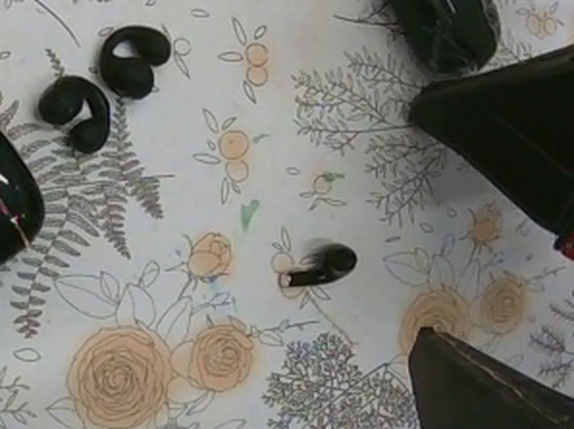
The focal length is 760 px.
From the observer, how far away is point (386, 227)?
0.331 m

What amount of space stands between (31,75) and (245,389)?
14.3 centimetres

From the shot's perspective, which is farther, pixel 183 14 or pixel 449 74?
pixel 449 74

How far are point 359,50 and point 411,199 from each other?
6.7cm

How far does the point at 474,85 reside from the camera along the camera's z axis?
0.304m

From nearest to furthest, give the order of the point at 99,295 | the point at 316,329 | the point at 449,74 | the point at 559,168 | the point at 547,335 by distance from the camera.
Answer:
the point at 99,295
the point at 559,168
the point at 316,329
the point at 449,74
the point at 547,335

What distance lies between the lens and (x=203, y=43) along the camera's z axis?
0.287m

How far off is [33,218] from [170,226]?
5.8 centimetres

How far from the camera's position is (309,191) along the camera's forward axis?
1.020 feet

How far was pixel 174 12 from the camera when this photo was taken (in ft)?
0.923

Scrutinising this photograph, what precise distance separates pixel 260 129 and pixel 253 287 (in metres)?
0.062

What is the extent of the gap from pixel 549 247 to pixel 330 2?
163mm

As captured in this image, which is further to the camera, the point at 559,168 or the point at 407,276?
the point at 407,276

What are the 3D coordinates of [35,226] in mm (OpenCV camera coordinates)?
(-81, 4, 237)

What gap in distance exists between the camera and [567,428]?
9.7 centimetres

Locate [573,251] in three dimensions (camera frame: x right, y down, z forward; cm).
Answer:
(10.1, 1.3, 28.2)

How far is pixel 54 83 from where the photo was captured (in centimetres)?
24.9

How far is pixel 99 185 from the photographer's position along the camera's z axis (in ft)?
0.873

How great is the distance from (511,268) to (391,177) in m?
0.081

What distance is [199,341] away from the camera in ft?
0.938

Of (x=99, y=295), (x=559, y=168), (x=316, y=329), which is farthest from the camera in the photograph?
(x=316, y=329)

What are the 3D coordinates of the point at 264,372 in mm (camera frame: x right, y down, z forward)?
(-9, 63, 301)
